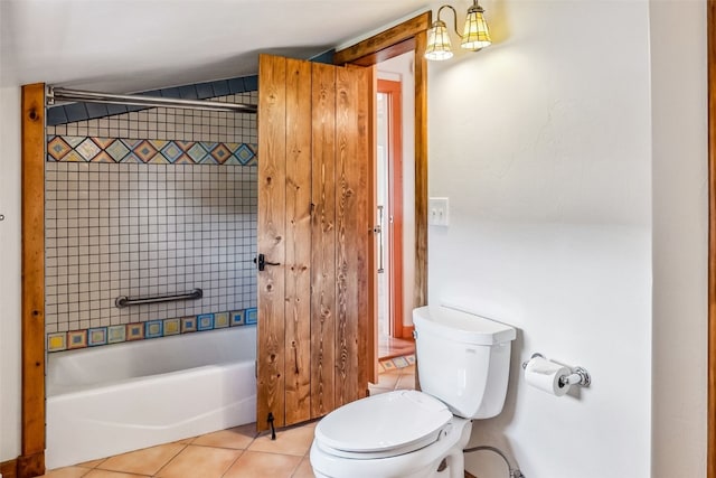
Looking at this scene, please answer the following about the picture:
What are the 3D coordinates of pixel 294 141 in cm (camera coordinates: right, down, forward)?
(-33, -50, 238)

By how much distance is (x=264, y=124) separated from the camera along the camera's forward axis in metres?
2.30

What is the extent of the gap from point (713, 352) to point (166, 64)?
239 cm

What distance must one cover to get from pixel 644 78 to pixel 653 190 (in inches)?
13.7

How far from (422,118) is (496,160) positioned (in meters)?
0.49

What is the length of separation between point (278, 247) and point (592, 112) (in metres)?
1.53

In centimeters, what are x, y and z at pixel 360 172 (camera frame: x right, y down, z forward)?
(2, -37, 258)

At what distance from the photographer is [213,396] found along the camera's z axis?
242cm

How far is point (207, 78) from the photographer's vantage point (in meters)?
2.87

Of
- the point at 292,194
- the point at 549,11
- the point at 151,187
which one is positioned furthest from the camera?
the point at 151,187

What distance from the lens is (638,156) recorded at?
135 cm

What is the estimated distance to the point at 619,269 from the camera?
1403mm

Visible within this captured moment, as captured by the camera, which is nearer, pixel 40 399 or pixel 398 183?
pixel 40 399

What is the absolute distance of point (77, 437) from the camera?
2.11 metres

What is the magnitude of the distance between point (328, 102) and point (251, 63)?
1.82 ft

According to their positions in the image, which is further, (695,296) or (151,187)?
(151,187)

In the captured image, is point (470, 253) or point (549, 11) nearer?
point (549, 11)

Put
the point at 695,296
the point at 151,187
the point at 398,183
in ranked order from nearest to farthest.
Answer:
the point at 695,296 → the point at 151,187 → the point at 398,183

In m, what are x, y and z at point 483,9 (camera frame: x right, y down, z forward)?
(0.50, -0.92, 1.84)

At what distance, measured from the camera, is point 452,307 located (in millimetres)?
2025

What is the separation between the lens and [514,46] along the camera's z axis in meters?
1.73

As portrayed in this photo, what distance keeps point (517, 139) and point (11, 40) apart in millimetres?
1727

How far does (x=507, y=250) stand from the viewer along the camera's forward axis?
69.9 inches
